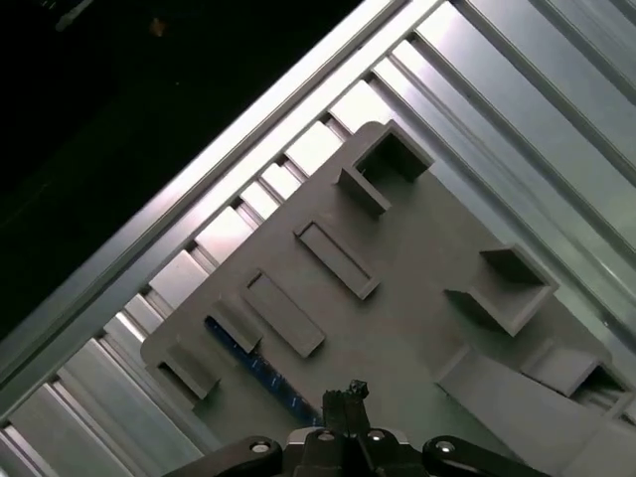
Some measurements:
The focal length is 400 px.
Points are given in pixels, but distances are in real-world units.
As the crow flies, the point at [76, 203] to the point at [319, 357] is 104.3 centimetres.
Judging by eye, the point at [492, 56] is 25.9 centimetres from the camera.
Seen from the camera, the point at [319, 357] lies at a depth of 24.1 centimetres.
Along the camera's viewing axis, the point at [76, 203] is 104.2 centimetres out.
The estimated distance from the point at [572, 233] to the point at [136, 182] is 103.9 centimetres.
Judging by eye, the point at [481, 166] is 25.5 centimetres from the camera.
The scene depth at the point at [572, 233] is 25.4 centimetres.
